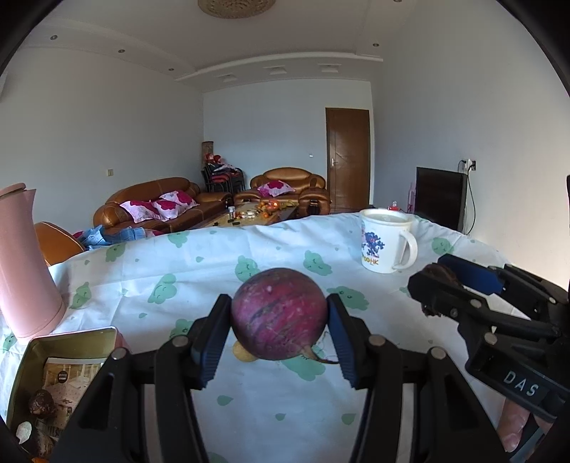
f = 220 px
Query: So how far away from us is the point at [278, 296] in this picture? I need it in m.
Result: 0.10
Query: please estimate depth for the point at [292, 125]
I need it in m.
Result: 3.83
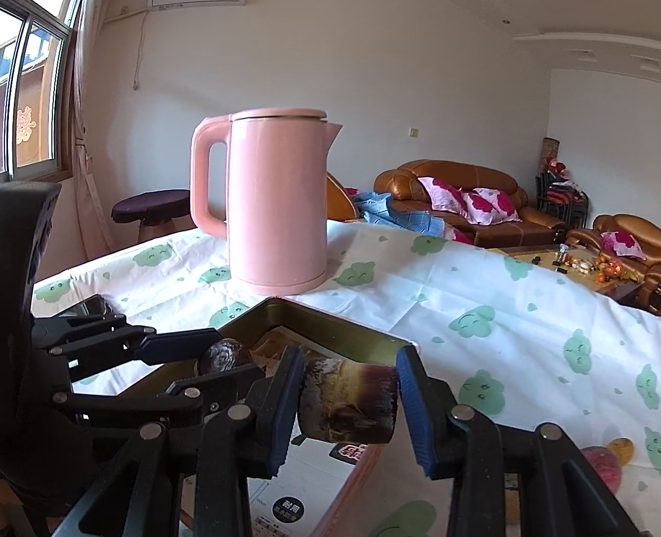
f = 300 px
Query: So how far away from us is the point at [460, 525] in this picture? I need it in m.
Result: 0.04
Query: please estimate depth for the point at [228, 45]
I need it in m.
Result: 1.81
